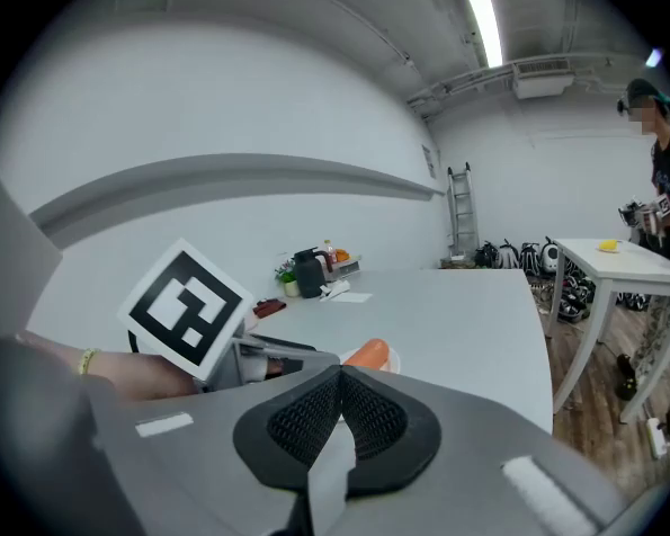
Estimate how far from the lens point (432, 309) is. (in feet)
It's about 1.3 feet away.

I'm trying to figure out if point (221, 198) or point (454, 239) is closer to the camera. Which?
That would be point (221, 198).

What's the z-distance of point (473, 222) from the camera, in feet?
Point (473, 222) sits about 7.5 feet away.

